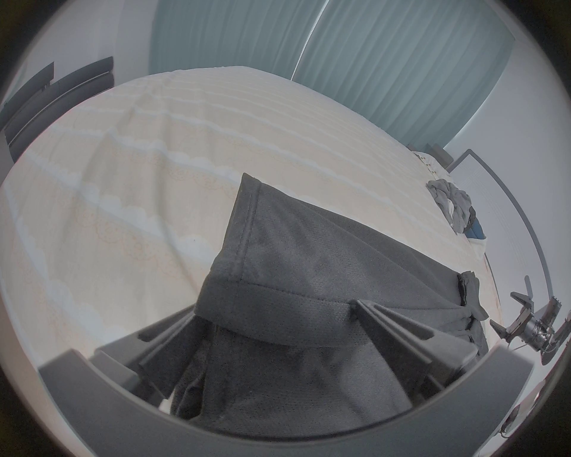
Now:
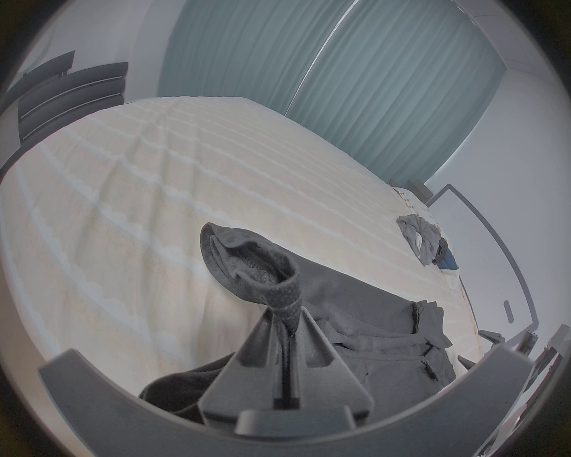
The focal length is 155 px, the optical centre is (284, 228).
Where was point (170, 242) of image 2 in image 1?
[189, 226]
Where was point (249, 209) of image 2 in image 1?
[289, 172]
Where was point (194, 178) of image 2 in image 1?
[209, 139]
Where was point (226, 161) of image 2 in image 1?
[245, 120]
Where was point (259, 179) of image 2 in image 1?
[289, 138]
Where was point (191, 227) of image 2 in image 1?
[217, 204]
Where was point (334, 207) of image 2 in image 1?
[374, 170]
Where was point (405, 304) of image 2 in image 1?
[452, 275]
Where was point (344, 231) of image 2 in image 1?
[390, 196]
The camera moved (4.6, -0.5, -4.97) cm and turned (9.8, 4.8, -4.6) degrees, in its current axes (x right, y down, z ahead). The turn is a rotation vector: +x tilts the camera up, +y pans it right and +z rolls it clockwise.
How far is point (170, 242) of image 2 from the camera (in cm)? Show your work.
In image 1: (189, 226)
Lens distortion: too large to triangulate
Depth by eye ≈ 14.0 cm
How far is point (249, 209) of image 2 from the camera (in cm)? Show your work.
In image 1: (289, 172)
Lens distortion: small
With the camera's turn undone = (289, 172) rotated by (-9.8, -4.8, 4.6) degrees = (279, 201)
Shift in x = 279 − 249 = 30 px
Pixels from centre = 279 − 284 = -5 px
Depth = (focal length × move right − pixels from centre × move ahead) ÷ shift = (155 × 4.6 − (-5) × (-4.97)) ÷ 30 = (713 − 24.85) ÷ 30 = 688.15 ÷ 30 = 22.9 cm
